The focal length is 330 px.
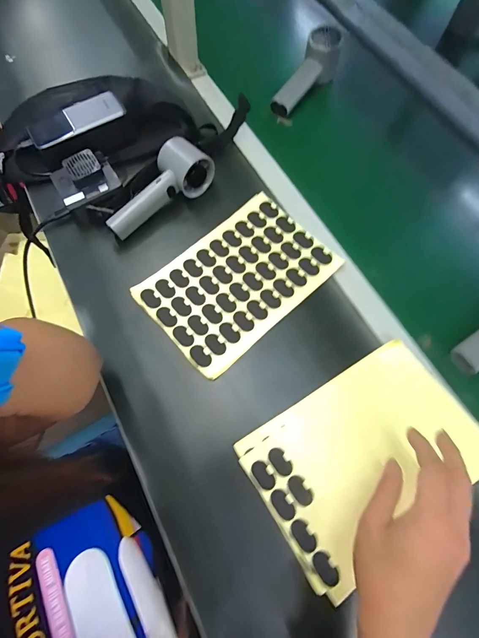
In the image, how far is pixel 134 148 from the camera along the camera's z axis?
48.3 centimetres

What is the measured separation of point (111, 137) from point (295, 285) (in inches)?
13.37

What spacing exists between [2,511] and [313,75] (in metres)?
0.654

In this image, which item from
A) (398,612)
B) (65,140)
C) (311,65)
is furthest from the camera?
(311,65)

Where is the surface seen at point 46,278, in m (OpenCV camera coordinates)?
(-0.484, -0.102, 0.815)

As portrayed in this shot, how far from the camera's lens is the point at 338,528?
1.040 ft

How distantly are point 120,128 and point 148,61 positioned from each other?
0.682ft

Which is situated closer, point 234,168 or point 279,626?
point 279,626

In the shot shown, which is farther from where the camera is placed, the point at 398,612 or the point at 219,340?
the point at 219,340

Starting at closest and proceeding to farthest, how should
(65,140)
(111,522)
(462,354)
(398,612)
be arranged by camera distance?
1. (398,612)
2. (111,522)
3. (462,354)
4. (65,140)

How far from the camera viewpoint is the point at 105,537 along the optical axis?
230 mm

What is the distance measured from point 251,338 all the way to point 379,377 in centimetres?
14.9

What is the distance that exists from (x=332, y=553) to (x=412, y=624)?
106 mm

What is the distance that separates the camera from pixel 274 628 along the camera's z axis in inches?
11.91

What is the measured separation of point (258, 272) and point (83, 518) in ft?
0.994

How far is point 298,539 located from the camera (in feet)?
1.015

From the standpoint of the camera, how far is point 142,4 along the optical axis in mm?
642

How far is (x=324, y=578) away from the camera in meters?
0.300

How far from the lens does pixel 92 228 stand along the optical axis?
0.434m

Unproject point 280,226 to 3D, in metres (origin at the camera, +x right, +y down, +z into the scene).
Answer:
(0.054, -0.123, 0.434)

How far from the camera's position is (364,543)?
9.32 inches

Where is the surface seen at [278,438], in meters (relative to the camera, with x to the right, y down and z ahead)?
(0.042, 0.127, 0.344)

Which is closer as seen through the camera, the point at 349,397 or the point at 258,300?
the point at 349,397
